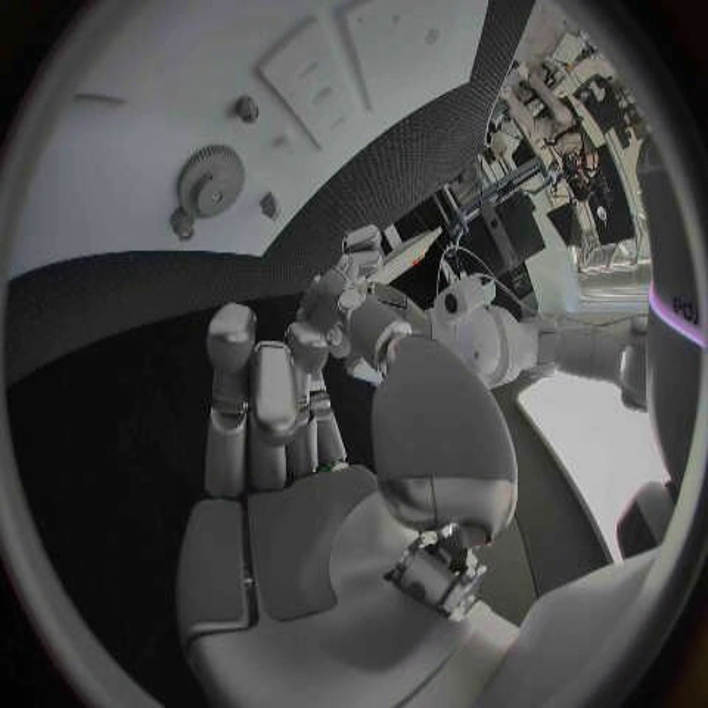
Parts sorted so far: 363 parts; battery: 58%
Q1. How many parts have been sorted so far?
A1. 363 parts

Q2. Which one is closer up, the point at (267, 236) or the point at (226, 170)?
A2. the point at (226, 170)

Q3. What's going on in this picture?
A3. A fisheye view from a robot's wrist shows a grey mechanical hand beside a pale work surface with a toothed wheel and small parts on it, with a cluttered workspace in the background.

Q4. Find the distance between the point at (196, 289) and the gear at (211, 180).
A4. about 183 mm

Q5. Need to know the nearer one: the point at (310, 139) or the gear at (211, 180).
A5. the gear at (211, 180)

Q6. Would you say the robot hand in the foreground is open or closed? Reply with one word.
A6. Open

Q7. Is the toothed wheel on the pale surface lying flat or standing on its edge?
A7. Lying flat

Q8. Which is at a greater distance from the camera, the point at (407, 140) or the point at (307, 151)?
A8. the point at (407, 140)

